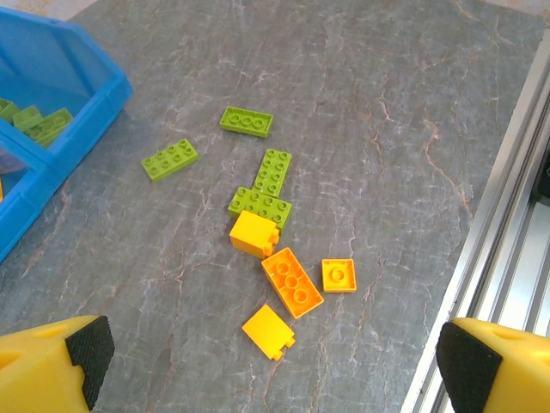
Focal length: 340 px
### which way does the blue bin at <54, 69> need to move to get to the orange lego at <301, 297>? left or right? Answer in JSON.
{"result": "right"}

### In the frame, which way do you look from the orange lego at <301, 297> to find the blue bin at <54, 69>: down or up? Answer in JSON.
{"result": "up"}

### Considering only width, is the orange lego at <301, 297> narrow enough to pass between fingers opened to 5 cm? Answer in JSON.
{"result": true}

